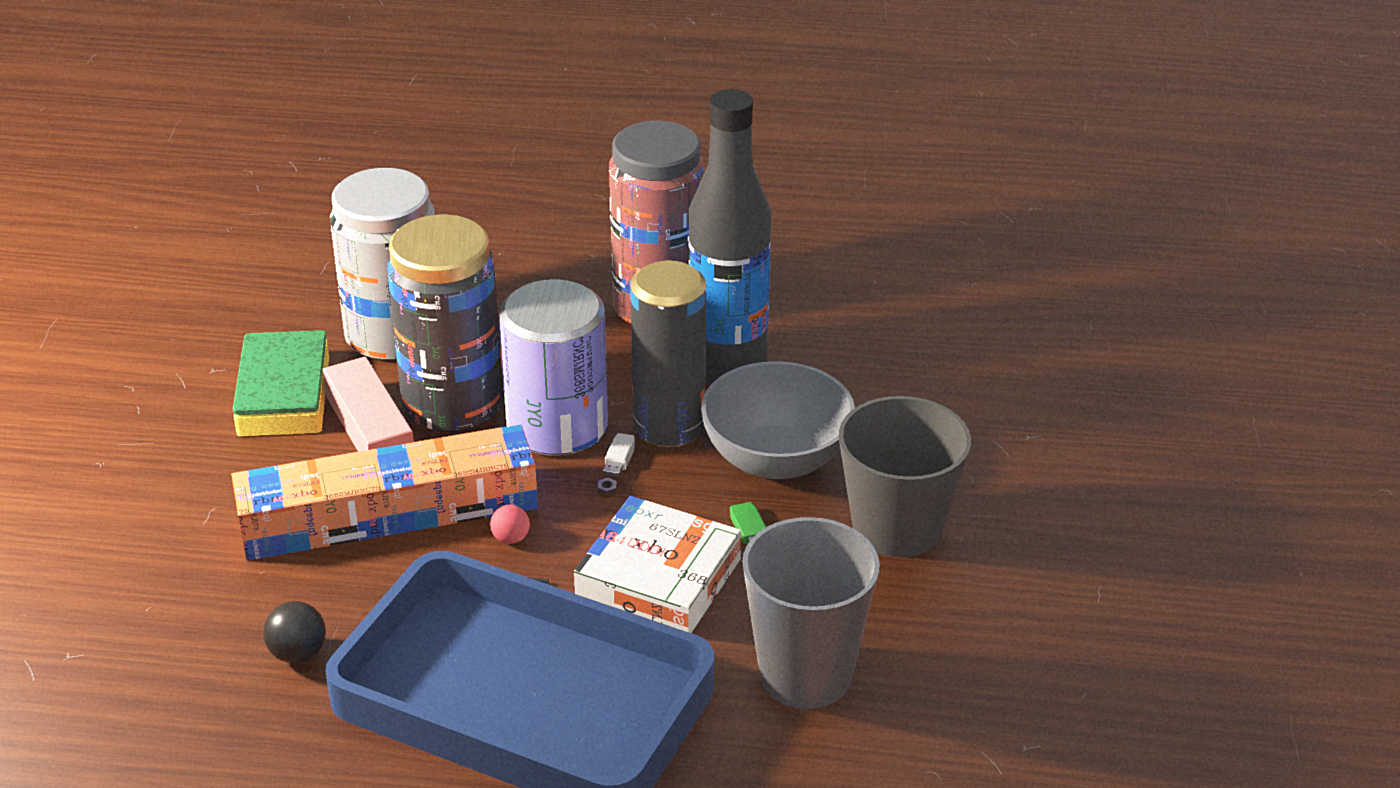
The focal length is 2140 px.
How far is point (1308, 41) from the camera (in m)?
2.042
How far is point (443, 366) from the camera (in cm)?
152.6
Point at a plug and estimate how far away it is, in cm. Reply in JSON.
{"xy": [746, 520], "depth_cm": 148.3}
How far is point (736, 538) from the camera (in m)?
1.441
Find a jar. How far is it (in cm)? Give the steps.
Pixel: (445, 322)
Opposite edges: (435, 215), (457, 430)
Size in the image = √((457 − 435)² + (430 − 215)²) = 216 px
True size ≈ 15.9 cm
Distance from the camera = focal length × true size / size in the image = 2140 × 15.9 / 216 = 157.5 cm
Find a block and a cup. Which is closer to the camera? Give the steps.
Block: at (365, 406), depth ≈ 154.8 cm
Cup: at (809, 637), depth ≈ 130.1 cm
Comparison: 130.1 < 154.8
Closer to the camera: cup
